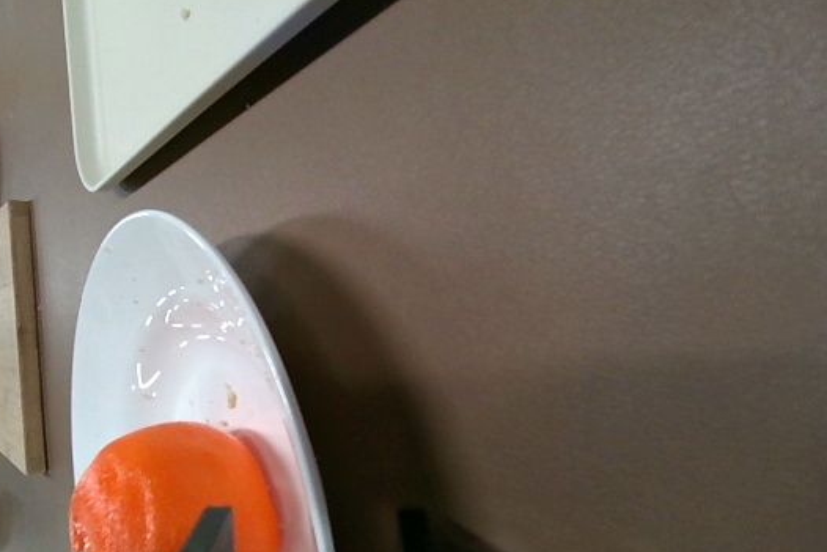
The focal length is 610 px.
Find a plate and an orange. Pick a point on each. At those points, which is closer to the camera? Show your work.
Plate: at (164, 334), depth ≈ 25.2 cm
Orange: at (154, 508), depth ≈ 17.4 cm
Compare the depths: 17.4 < 25.2
Closer to the camera: orange
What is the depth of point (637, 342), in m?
0.113
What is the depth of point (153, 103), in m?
0.278
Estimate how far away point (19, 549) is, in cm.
67.0
